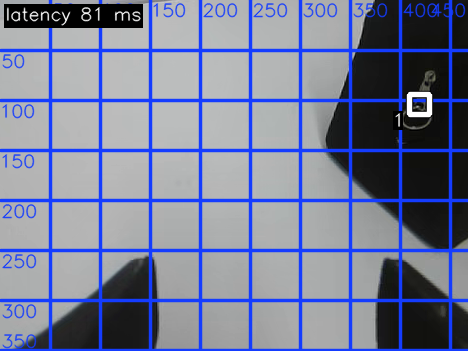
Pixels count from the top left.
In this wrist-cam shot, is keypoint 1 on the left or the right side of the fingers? Pretty sure it's right.
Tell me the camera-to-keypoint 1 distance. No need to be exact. 374 millimeters from the camera.
